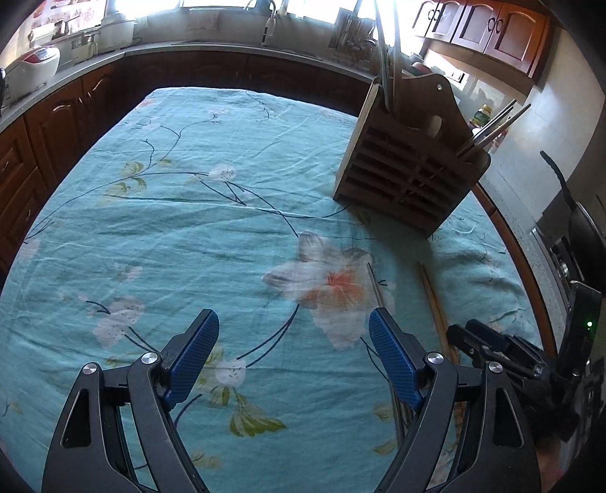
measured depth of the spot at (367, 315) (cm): 17.9
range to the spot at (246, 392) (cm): 12.4
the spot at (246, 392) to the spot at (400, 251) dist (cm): 20.3
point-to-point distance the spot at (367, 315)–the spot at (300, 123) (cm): 33.8
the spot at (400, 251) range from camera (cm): 23.5
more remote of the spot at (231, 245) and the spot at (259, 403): spot at (231, 245)
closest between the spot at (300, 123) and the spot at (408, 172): spot at (408, 172)
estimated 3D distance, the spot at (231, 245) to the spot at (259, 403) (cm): 12.2
